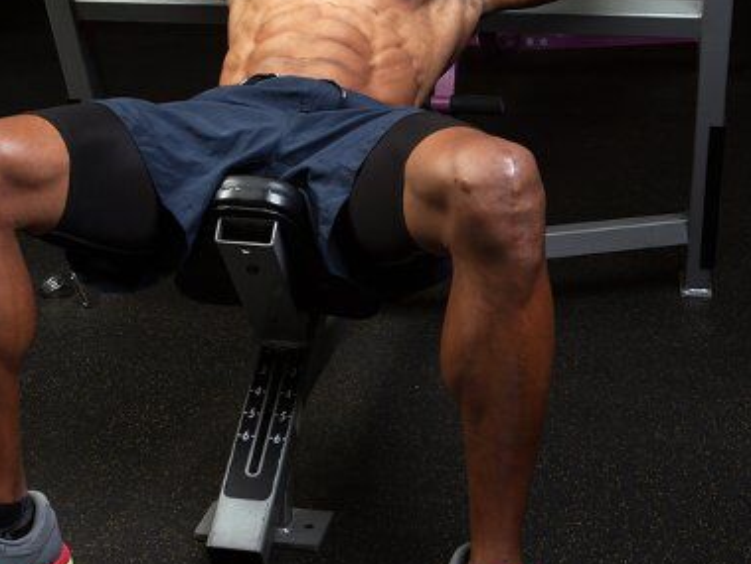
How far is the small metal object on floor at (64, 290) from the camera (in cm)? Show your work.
Opposite edges: (38, 291), (88, 291)
Real size ≈ 8.7 cm
Size in the image = 88 - 38 = 50 px
Focal length ≈ 1360 px
Distance = focal length · real size / size in the image = 1360 · 8.7 / 50 = 236.6 cm
